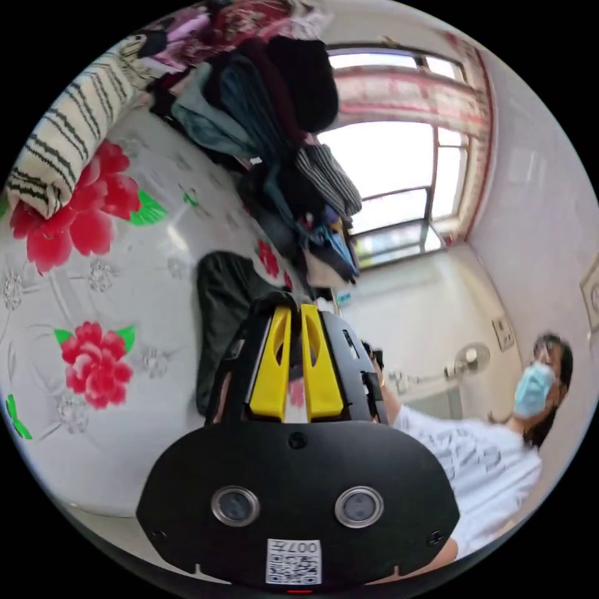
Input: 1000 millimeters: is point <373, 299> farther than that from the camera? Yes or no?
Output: Yes.
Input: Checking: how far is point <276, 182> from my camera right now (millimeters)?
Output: 484 millimeters.
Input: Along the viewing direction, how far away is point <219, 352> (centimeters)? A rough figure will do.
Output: 27 centimeters.
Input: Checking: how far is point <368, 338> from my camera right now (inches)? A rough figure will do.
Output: 101 inches.
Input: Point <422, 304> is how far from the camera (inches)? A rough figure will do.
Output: 97 inches.
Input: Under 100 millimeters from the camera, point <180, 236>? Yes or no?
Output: No.
